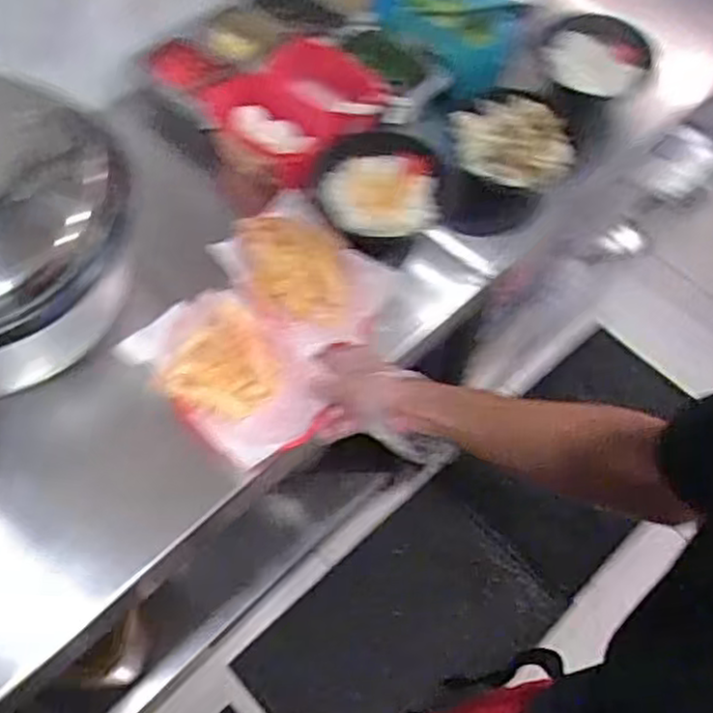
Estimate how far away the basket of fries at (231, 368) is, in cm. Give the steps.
Opposite edges: (163, 312), (300, 442)
True size: about 21.3 cm
Size in pixels = sqrt((300 - 163)^2 + (442 - 312)^2) = 189 px
Focal length: about 730 px
Distance = focal length * true size / size in pixels = 730 * 21.3 / 189 = 82.3 cm
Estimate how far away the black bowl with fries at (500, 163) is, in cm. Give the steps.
Opposite edges: (499, 88), (499, 235)
True size: about 19.8 cm
Size in pixels = 235 - 88 = 147 px
Distance = focal length * true size / size in pixels = 730 * 19.8 / 147 = 98.3 cm
